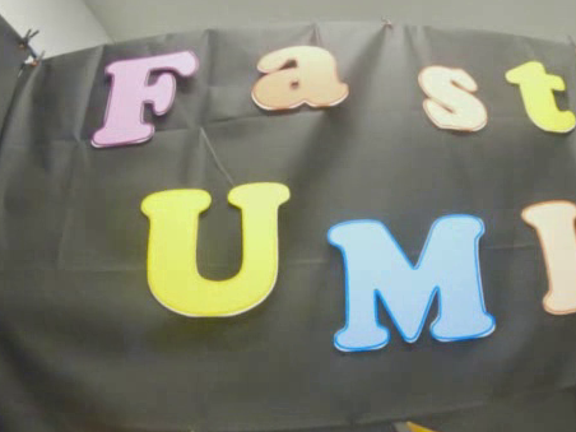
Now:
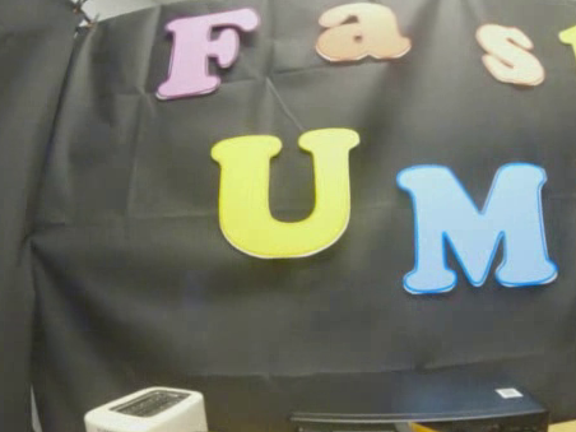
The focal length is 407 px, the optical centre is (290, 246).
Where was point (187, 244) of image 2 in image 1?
[117, 298]
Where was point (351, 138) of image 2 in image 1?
[281, 192]
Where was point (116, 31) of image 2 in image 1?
[59, 71]
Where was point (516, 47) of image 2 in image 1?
[459, 90]
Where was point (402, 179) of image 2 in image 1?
[333, 234]
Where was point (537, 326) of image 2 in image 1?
[474, 379]
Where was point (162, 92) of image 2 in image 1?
[97, 140]
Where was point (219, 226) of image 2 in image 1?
[148, 282]
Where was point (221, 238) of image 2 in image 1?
[149, 295]
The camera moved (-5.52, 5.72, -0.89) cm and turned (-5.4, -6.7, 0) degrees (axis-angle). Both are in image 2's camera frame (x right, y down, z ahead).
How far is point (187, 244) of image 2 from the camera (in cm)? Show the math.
Same point in image 1: (117, 298)
Lens distortion: too large to triangulate
Depth ≈ 93.1 cm
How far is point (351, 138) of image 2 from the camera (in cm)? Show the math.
Same point in image 1: (281, 192)
Lens distortion: too large to triangulate
Depth ≈ 93.6 cm
